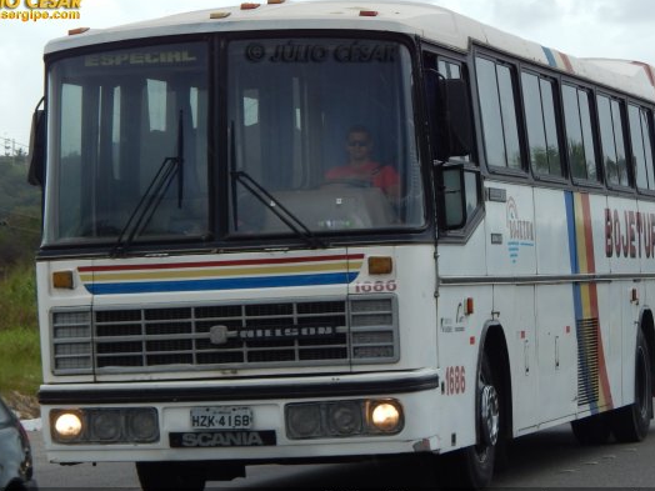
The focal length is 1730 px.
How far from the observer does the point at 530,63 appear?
13666mm

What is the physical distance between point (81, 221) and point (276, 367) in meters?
1.56

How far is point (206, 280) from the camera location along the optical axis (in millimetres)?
10137

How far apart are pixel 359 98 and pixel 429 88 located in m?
0.48

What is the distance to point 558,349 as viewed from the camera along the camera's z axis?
13.7 m

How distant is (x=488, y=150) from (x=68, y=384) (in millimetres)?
3515

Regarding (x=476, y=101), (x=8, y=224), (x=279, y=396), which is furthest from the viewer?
(x=8, y=224)

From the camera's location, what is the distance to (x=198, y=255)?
33.4ft

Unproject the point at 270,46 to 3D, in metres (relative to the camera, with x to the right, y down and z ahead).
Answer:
(-0.34, -1.20, 10.45)

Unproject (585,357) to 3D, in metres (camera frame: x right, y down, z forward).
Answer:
(2.17, 0.95, 14.54)

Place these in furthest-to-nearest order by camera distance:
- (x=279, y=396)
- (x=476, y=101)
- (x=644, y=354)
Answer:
1. (x=644, y=354)
2. (x=476, y=101)
3. (x=279, y=396)

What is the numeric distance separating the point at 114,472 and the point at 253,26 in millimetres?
5802

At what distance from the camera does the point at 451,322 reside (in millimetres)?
10766

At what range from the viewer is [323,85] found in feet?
34.2

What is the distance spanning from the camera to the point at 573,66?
15.1 meters

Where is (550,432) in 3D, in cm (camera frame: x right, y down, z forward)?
(235, 197, 1821)

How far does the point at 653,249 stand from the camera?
17.3 metres

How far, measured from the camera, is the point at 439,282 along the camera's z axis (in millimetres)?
10471

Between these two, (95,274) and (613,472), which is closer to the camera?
(95,274)

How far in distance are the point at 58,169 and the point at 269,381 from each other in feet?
6.50

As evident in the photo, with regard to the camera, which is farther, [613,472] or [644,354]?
[644,354]

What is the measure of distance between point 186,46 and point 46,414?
2.37 m

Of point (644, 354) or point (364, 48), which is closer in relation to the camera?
point (364, 48)
